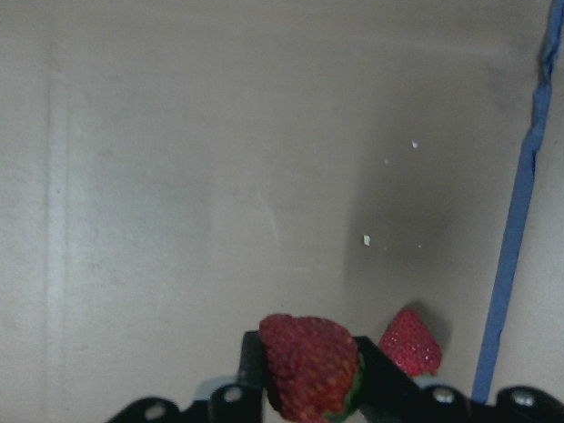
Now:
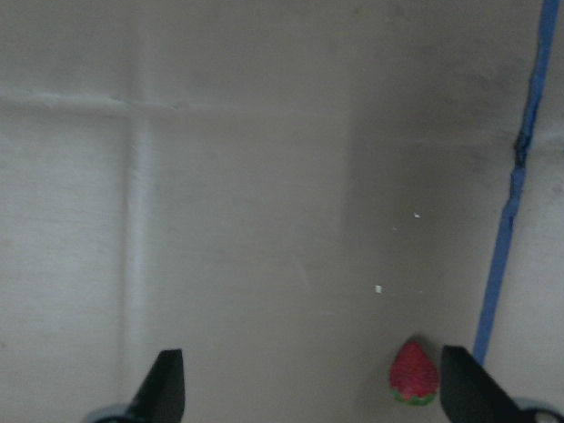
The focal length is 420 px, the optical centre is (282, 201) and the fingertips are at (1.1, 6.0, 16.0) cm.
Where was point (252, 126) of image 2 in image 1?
[207, 19]
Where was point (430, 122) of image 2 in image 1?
[433, 21]
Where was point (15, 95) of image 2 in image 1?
out of view
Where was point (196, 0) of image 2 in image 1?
out of view
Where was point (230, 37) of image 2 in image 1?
out of view
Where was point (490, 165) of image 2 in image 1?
[508, 80]
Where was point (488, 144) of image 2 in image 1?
[506, 52]
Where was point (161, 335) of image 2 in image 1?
[94, 290]
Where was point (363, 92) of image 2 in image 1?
out of view
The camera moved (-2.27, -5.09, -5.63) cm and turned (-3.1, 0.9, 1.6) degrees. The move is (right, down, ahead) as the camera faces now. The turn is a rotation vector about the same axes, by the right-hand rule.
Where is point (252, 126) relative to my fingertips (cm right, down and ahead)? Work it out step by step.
Match in image 1: (207, 19)
Lens distortion: small
Without the rotation = (207, 19) rotated by (3.1, -0.9, -1.6) degrees = (193, -7)
Parallax in y = -7 - 126 = -133 px
Pixels from centre = -7 - 201 = -208 px
Depth = (focal length * move down - pixels from centre * move ahead) / parallax = (420 * (-5.09) - (-208) * (-5.63)) / (-133) = (-2137.8 - 1171.04) / (-133) = -3308.84 / (-133) = 24.9 cm
Right of the camera = (x - centre x) * depth / focal length = (252 - 282) * 24.9 / 420 = -1.8 cm
Down from the camera = (y - centre y) * depth / focal length = (126 - 201) * 24.9 / 420 = -4.4 cm
From the fingertips = (right, down, depth) - fingertips = (-1.8, -4.4, 24.9) - (1.1, 6.0, 16.0) = (-2.9, -10.4, 8.9) cm
If I closed now, would that point be between the fingertips? no
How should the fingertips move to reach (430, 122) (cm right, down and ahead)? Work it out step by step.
Match in image 1: (433, 21)
Lens distortion: small
Without the rotation = (433, 21) rotated by (3.1, -0.9, -1.6) degrees = (424, -10)
Parallax in y = -10 - 122 = -132 px
Pixels from centre = -10 - 201 = -211 px
Depth = (focal length * move down - pixels from centre * move ahead) / parallax = (420 * (-5.09) - (-211) * (-5.63)) / (-132) = (-2137.8 - 1187.93) / (-132) = -3325.73 / (-132) = 25.2 cm
Right of the camera = (x - centre x) * depth / focal length = (430 - 282) * 25.2 / 420 = 8.9 cm
Down from the camera = (y - centre y) * depth / focal length = (122 - 201) * 25.2 / 420 = -4.7 cm
From the fingertips = (right, down, depth) - fingertips = (8.9, -4.7, 25.2) - (1.1, 6.0, 16.0) = (7.8, -10.7, 9.2) cm
If I closed now, would that point be between the fingertips? no
